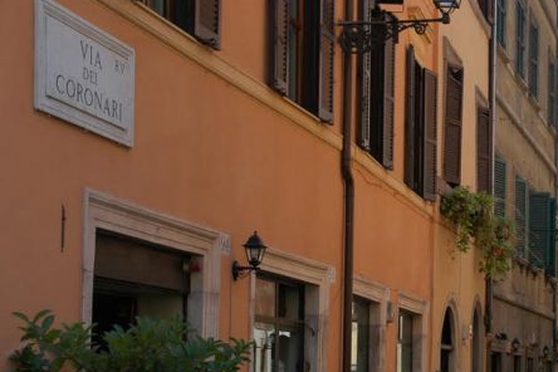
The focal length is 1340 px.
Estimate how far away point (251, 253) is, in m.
10.59
